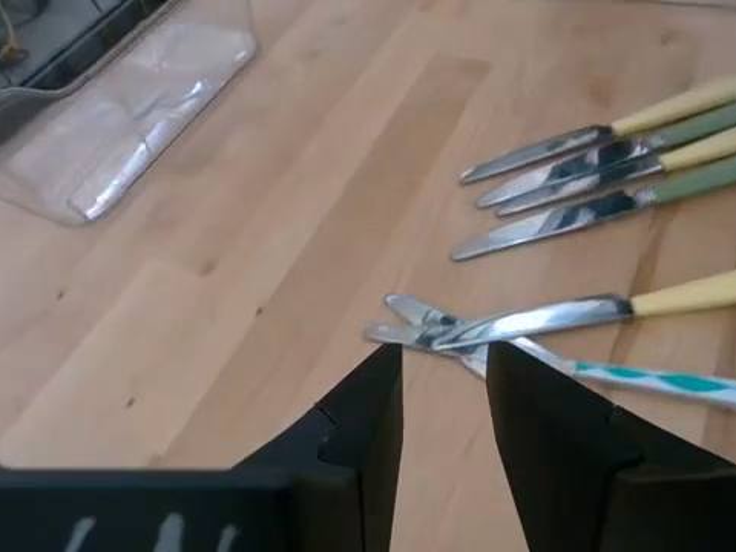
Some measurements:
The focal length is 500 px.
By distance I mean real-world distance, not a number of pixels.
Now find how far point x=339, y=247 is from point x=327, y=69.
18.6 centimeters
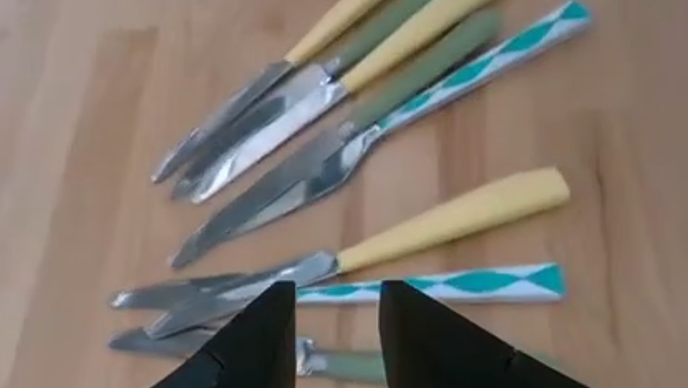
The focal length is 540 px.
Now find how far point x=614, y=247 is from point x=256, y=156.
18.3 centimeters
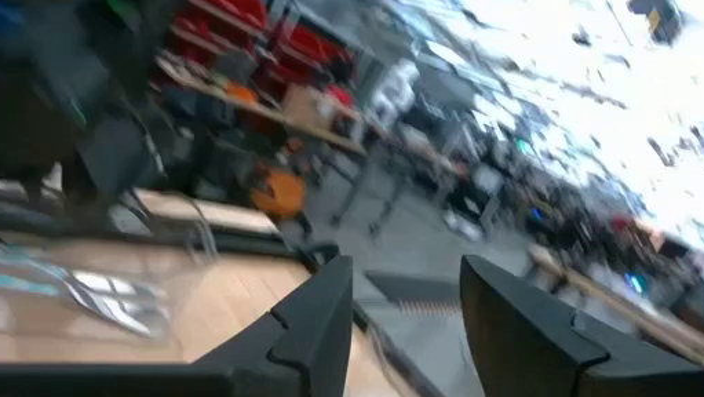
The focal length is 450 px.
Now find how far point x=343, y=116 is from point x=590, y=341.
364.6 centimeters
